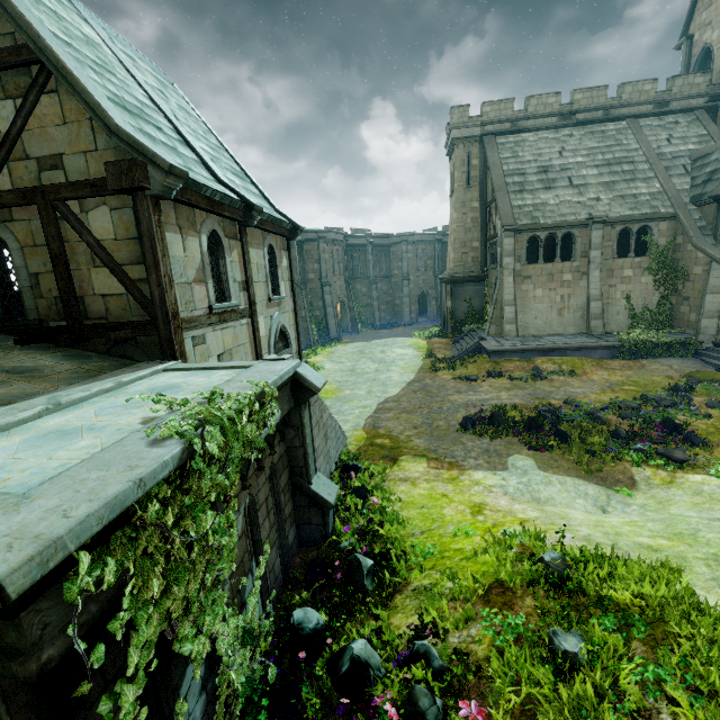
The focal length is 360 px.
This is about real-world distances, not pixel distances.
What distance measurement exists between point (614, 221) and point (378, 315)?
2443 centimetres

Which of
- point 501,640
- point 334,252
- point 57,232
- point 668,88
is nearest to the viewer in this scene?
point 501,640

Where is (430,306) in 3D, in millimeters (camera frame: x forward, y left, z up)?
(43469, -8490, 6452)

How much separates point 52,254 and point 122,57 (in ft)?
22.7

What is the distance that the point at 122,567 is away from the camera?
2699mm

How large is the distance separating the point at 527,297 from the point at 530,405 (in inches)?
421

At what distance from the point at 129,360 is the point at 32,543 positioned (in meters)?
6.37

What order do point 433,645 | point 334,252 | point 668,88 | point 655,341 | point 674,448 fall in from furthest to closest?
point 334,252, point 668,88, point 655,341, point 674,448, point 433,645

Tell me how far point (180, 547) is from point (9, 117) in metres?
9.16

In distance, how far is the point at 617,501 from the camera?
8375mm

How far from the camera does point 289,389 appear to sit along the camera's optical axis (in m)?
6.82

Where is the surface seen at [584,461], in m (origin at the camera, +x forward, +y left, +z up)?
(9.77, -6.09, -2.76)

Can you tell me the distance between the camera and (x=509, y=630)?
181 inches

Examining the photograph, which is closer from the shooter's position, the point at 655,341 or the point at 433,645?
the point at 433,645

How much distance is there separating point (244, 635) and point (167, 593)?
92.1 inches

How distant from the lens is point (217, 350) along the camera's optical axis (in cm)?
936

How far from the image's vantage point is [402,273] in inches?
1678

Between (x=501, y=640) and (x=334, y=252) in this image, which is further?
(x=334, y=252)

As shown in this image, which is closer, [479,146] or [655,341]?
[655,341]

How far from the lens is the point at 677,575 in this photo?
16.0ft

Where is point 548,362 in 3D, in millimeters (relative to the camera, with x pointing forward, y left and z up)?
(18672, -9774, -146)

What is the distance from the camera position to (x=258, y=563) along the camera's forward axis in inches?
228

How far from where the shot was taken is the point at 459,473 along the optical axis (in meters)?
9.70
